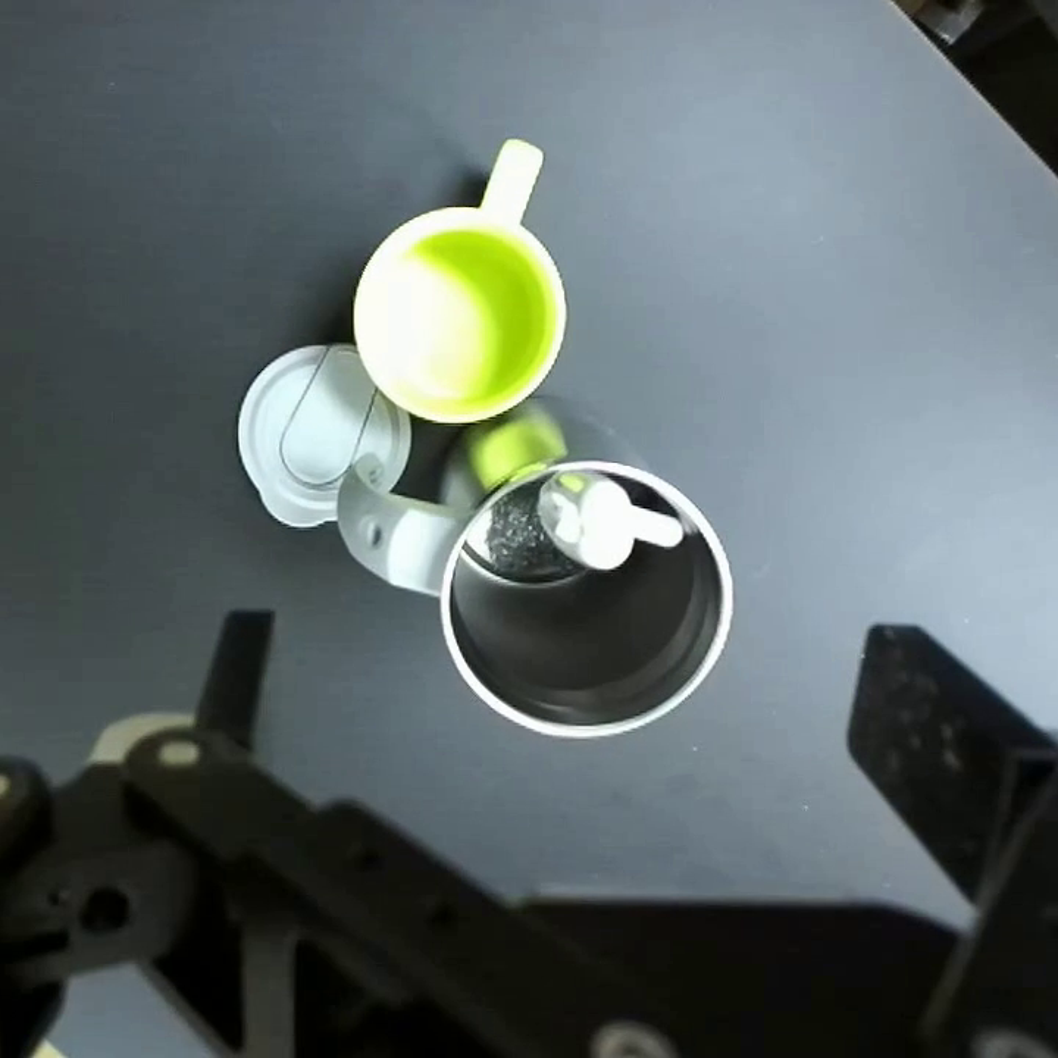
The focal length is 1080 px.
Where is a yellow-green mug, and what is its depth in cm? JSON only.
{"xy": [459, 315], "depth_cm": 51.7}
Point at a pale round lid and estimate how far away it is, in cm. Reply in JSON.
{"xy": [319, 434], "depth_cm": 53.5}
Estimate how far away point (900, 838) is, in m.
0.560
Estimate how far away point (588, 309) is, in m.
0.522
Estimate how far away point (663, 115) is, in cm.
50.2
